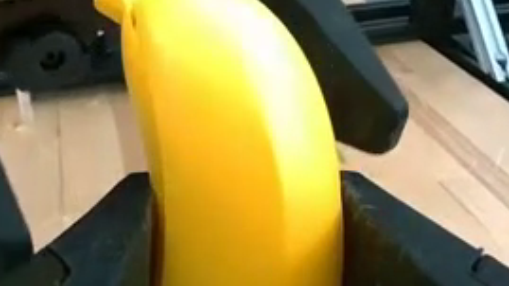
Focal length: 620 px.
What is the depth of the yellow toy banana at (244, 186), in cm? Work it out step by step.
Physical span ≈ 2.7 cm
Endpoints: (155, 196), (338, 177)
Apparent span = √((338 − 155)² + (196 − 177)²) = 184 px
Depth = focal length × physical span ÷ apparent span = 620 × 2.7 ÷ 184 = 9.1 cm
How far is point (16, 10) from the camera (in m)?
0.15
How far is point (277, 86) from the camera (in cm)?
8.9
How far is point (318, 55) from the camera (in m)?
0.12
